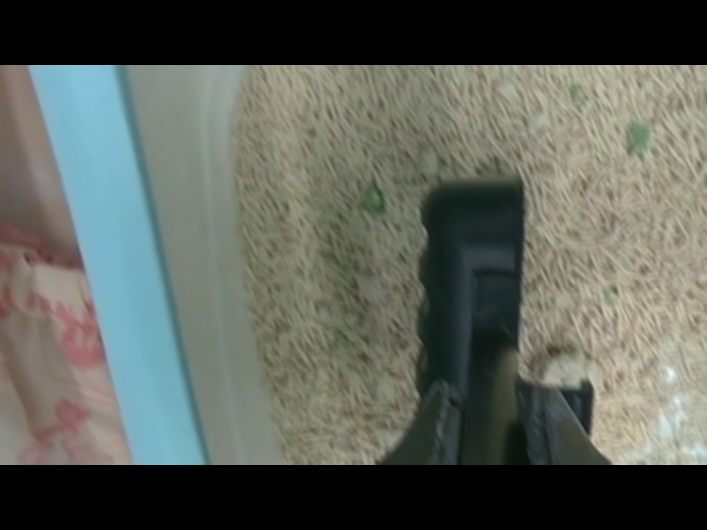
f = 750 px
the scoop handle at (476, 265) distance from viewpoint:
18.7 centimeters
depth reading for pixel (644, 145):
28.7 centimeters
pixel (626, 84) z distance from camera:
28.9 centimeters
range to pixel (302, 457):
29.4 centimeters
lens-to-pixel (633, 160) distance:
28.7 centimeters
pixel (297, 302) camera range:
29.5 centimeters
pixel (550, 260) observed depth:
29.1 centimeters
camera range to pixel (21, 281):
29.4 centimeters
